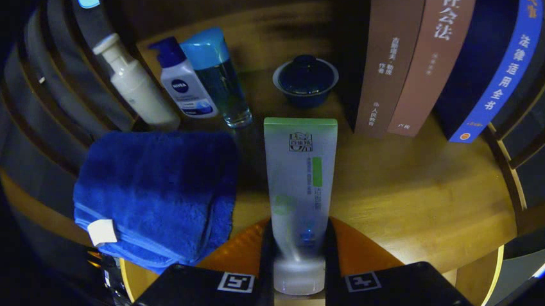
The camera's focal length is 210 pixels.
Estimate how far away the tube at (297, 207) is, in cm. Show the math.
Actual span ≈ 3.1 cm
Opposite edges: (270, 207), (330, 207)
Apparent span = 330 - 270 = 60 px
Distance = focal length · actual span / apparent span = 210 · 3.1 / 60 = 10.8 cm
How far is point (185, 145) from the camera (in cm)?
16.7
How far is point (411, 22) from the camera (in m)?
0.110
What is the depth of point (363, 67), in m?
0.163
